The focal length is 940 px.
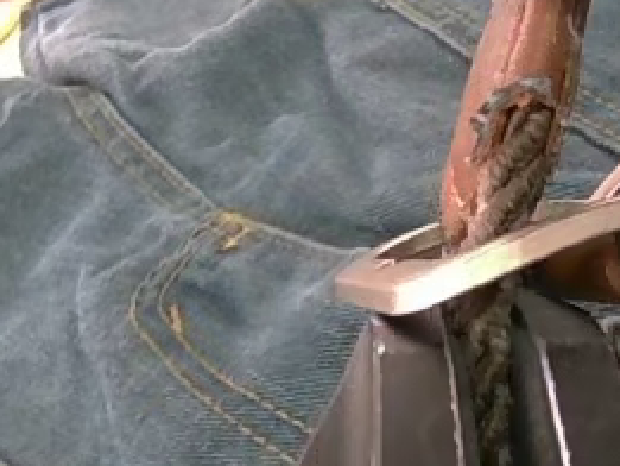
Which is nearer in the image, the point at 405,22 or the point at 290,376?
the point at 290,376

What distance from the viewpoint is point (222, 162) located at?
0.823ft

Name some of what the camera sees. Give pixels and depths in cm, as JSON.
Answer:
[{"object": "braided belt", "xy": [519, 93], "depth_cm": 8.4}, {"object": "buckle", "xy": [583, 234], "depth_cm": 8.1}]

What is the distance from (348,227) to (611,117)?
0.197ft

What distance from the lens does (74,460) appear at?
19.1 cm

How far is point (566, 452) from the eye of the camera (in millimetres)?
64

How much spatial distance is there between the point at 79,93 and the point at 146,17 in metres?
0.088

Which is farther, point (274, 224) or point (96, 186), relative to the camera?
point (96, 186)

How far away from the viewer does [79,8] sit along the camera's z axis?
0.425 meters

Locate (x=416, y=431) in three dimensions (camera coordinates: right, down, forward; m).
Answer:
(0.008, 0.014, 0.066)

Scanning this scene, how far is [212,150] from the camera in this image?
25.9 cm

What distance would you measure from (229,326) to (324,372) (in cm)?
3.3

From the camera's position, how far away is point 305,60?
0.275m

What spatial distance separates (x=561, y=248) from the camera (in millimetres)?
79

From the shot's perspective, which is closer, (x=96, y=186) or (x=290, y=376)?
(x=290, y=376)

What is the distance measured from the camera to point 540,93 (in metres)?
0.083

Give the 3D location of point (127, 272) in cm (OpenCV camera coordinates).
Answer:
(-4.4, 1.0, 22.9)

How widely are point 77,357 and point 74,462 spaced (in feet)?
0.103
